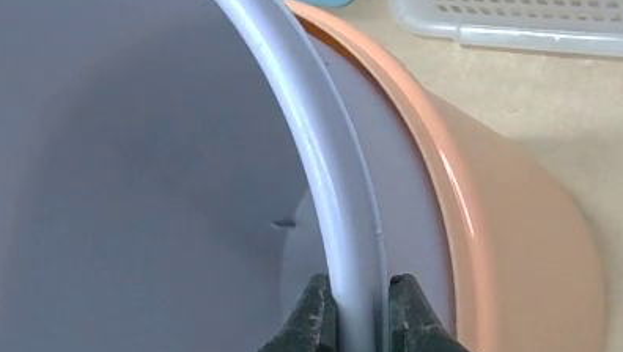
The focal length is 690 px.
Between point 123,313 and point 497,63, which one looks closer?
point 123,313

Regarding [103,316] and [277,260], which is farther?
[277,260]

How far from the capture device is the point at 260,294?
0.955 ft

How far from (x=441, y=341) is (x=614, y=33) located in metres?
0.356

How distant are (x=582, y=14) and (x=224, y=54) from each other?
260 mm

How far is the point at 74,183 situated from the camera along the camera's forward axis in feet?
0.862

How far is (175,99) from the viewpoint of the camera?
9.77 inches

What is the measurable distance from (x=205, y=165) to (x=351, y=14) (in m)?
0.286

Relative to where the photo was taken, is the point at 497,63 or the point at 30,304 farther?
the point at 497,63

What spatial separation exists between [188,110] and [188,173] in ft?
0.097

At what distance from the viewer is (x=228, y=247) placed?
285 millimetres

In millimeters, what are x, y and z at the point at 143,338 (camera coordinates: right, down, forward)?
(-66, 65, 272)

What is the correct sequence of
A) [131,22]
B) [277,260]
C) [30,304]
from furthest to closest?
[277,260] → [30,304] → [131,22]

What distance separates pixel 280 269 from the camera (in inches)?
11.58

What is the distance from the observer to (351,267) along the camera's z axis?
0.397ft

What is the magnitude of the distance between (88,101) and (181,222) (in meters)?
0.059

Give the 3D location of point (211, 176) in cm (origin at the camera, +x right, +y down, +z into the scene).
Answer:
(-3.8, 0.1, 27.2)

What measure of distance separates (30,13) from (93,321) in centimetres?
11.7

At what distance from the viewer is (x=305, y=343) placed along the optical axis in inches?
3.98

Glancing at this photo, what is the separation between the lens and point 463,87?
45.6 centimetres

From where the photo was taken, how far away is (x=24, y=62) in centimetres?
23.3

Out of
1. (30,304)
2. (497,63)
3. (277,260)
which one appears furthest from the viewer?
(497,63)

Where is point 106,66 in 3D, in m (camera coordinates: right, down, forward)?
(-0.068, -0.036, 0.238)
